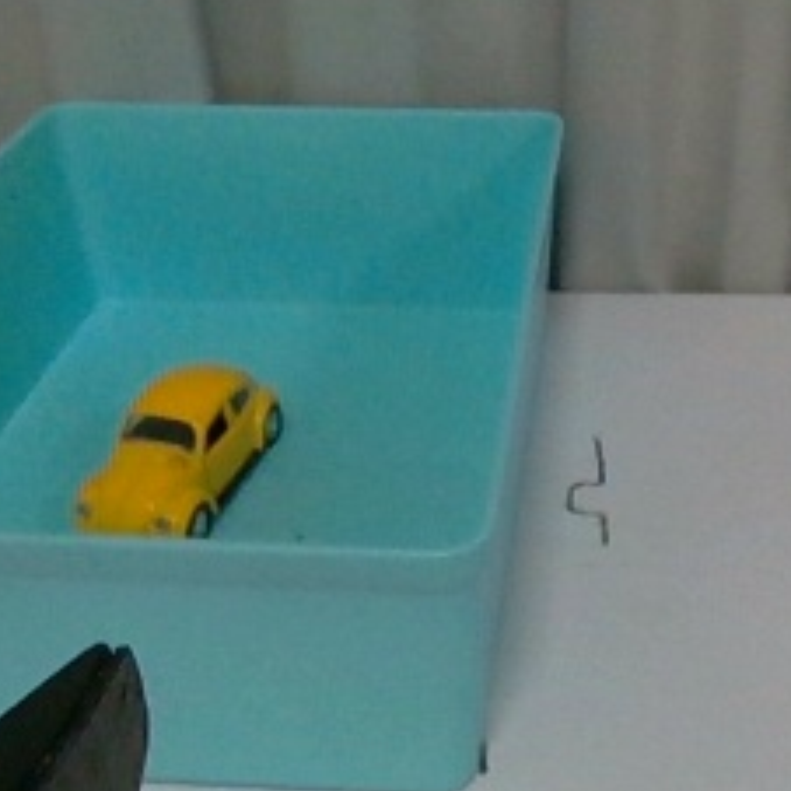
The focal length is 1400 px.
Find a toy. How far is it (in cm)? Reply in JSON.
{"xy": [197, 428], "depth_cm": 49.0}
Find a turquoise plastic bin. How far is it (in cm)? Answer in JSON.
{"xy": [43, 281], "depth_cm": 60.4}
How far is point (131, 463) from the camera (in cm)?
47.6
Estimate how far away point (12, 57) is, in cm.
58.5
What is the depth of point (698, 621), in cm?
48.6
